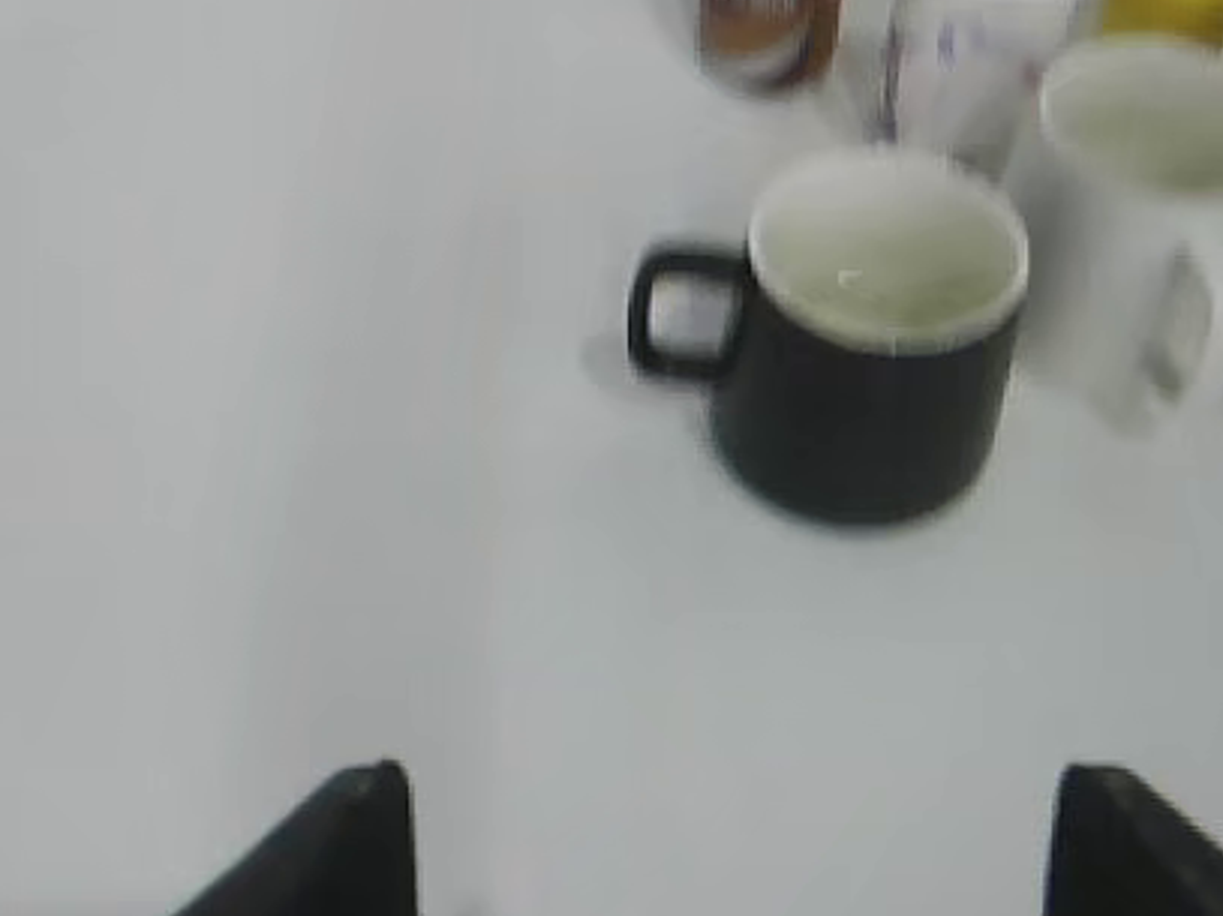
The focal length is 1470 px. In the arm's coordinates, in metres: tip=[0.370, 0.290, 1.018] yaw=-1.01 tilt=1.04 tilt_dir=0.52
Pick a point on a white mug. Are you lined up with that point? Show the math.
White mug: pixel (1164, 214)
Spot straight below the gripper: below the picture
Offset right in the picture ≈ 0.144 m
Offset up in the picture ≈ 0.283 m
Picture right, in the arm's axes = (cos(yaw), sin(yaw)) = (cos(-1.01), sin(-1.01)) = (0.532, -0.847)
Picture up, in the arm's axes = (-sin(yaw), cos(yaw)) = (0.847, 0.532)
Move = offset right * picture right + offset up * picture up = 0.144 * (0.532, -0.847) + 0.283 * (0.847, 0.532) = (0.316, 0.029) m
Goal = tip + move = (0.370, 0.290) + (0.316, 0.029) = (0.686, 0.319) m
Length of the move = sqrt(0.316^2 + 0.029^2) = 0.317 m
Lined up (within 0.02 m)? 0.317 >= 0.02, so no
